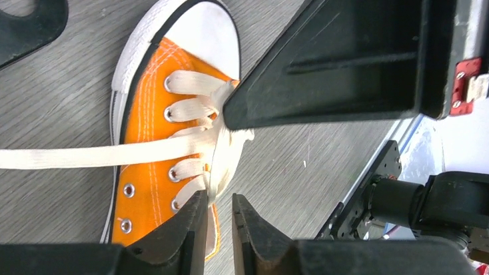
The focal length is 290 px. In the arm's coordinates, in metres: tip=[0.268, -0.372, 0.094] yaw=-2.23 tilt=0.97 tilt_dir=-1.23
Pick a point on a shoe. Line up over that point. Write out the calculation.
Shoe: at (172, 154)
Going straight down, the gripper lands at: (210, 194)
Error right in the image ≈ -0.014 m
Error up in the image ≈ 0.021 m
Image right, in the arm's axes = (cos(yaw), sin(yaw)) = (cos(-2.23), sin(-2.23)) = (-0.612, -0.790)
Image up, in the arm's axes = (-sin(yaw), cos(yaw)) = (0.790, -0.612)
Move = error right · image right + error up · image up = -0.014 · (-0.612, -0.790) + 0.021 · (0.790, -0.612) = (0.025, -0.002) m
Goal = tip + move = (0.268, -0.372) + (0.025, -0.002) = (0.293, -0.374) m
Length of the move = √(0.025² + (-0.002)²) = 0.025 m
Lined up before moving (within 0.02 m)? 0.025 ≥ 0.02, so no
